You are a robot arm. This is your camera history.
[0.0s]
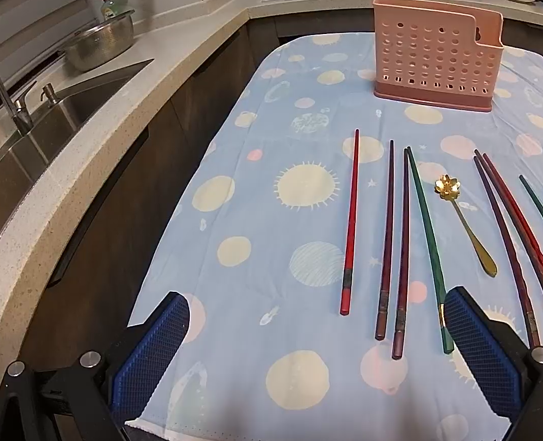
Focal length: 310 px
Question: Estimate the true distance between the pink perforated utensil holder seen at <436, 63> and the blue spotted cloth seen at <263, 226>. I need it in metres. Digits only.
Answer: 0.315

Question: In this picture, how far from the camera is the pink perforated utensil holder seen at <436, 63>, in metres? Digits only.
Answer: 0.339

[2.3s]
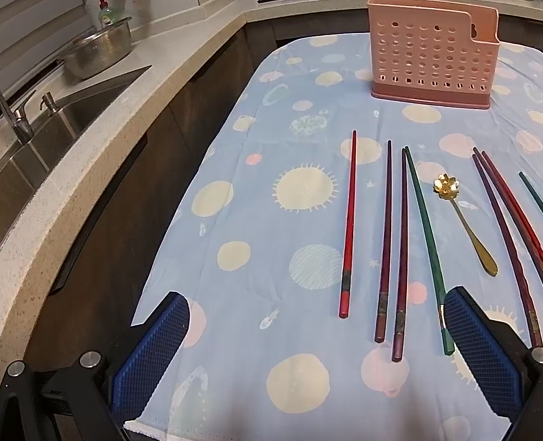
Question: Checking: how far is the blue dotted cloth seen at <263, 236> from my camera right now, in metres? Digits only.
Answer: 0.304

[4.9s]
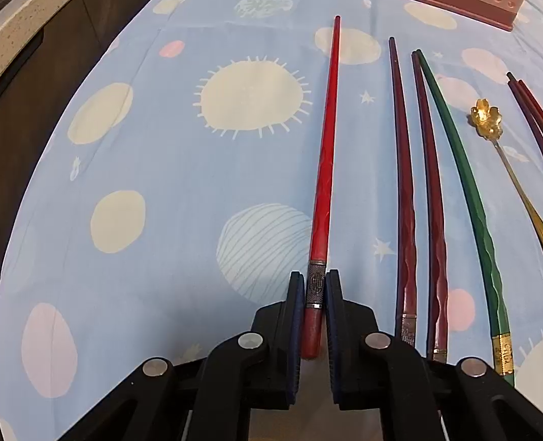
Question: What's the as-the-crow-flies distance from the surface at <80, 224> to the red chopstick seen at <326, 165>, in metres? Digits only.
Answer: 0.135

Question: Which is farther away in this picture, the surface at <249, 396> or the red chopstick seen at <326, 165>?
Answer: red chopstick seen at <326, 165>

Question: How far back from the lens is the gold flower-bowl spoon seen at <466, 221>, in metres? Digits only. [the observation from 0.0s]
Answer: 0.258

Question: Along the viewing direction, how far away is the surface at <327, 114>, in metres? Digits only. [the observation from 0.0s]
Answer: 0.412

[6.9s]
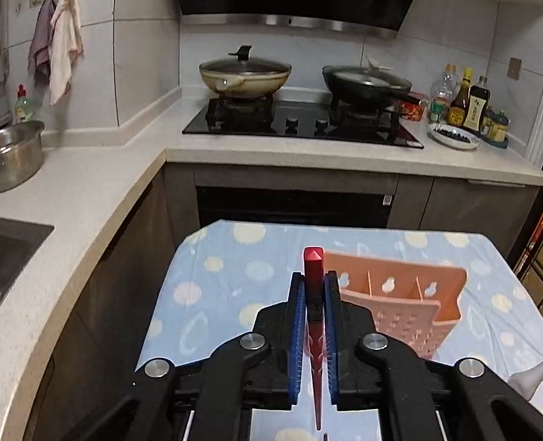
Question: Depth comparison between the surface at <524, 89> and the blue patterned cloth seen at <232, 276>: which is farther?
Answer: surface at <524, 89>

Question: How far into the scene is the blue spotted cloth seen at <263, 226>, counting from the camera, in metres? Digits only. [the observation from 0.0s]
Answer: 0.309

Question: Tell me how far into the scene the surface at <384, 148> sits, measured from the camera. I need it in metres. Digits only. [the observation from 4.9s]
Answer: 0.155

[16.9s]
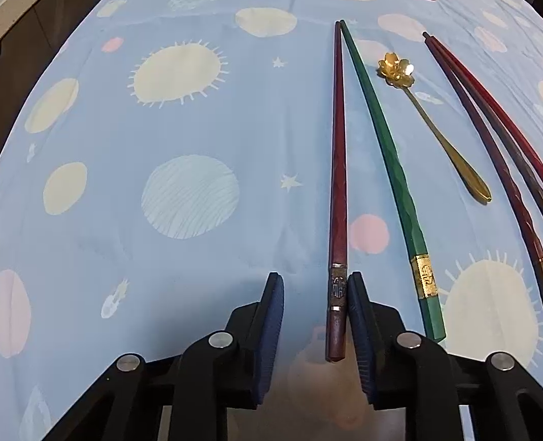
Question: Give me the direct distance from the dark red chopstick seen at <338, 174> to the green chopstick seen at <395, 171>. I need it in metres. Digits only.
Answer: 0.030

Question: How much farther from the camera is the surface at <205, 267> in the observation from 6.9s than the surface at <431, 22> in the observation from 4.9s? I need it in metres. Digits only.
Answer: 0.318

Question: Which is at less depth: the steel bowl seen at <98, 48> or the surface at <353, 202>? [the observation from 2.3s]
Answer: surface at <353, 202>

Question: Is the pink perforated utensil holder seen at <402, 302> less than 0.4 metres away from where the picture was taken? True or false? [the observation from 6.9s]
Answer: true

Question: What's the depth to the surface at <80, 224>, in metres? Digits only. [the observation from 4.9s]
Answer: 0.147

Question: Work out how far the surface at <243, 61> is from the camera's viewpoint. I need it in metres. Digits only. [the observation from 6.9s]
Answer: 0.939

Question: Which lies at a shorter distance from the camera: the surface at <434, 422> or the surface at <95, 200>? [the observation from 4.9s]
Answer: surface at <434, 422>

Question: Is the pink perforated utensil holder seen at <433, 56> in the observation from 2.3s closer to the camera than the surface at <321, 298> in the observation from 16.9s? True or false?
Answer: false

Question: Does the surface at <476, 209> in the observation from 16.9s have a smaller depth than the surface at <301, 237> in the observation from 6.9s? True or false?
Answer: true

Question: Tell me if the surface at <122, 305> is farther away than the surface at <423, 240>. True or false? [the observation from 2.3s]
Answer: true

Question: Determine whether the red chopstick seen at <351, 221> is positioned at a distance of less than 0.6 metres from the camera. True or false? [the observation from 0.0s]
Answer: true

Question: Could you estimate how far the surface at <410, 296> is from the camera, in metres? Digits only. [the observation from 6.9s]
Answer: 0.370

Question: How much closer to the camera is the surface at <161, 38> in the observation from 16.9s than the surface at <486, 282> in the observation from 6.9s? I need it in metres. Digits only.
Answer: 0.294

